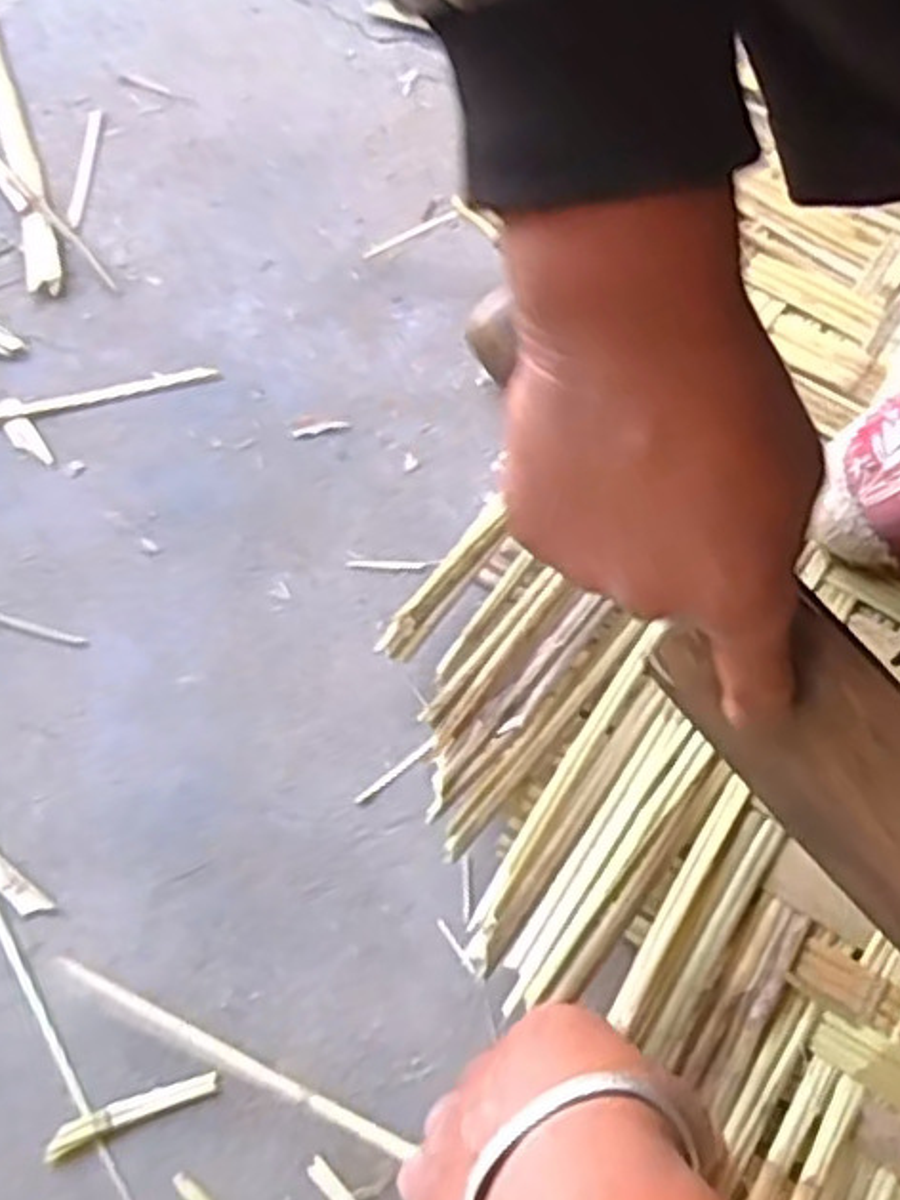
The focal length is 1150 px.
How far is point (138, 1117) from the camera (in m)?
0.429
